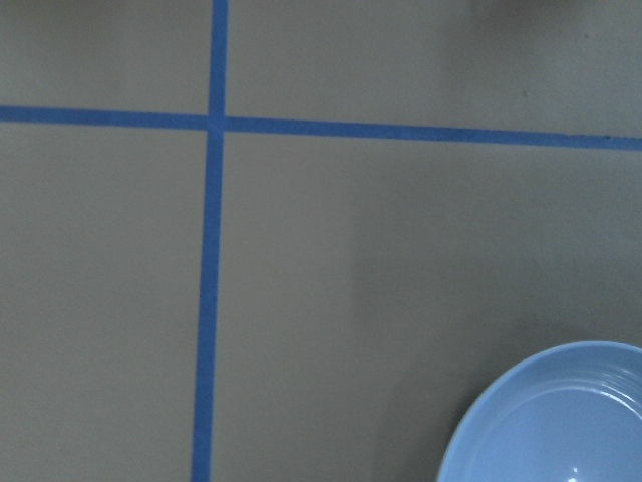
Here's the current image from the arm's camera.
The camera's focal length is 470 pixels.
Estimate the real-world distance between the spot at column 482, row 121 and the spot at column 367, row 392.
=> About 188 mm.
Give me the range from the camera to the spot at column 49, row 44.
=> About 274 mm.
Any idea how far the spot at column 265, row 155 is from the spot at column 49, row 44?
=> About 142 mm.
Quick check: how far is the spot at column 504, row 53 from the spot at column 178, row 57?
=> About 216 mm.
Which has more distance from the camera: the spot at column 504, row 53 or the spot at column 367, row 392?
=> The spot at column 504, row 53.
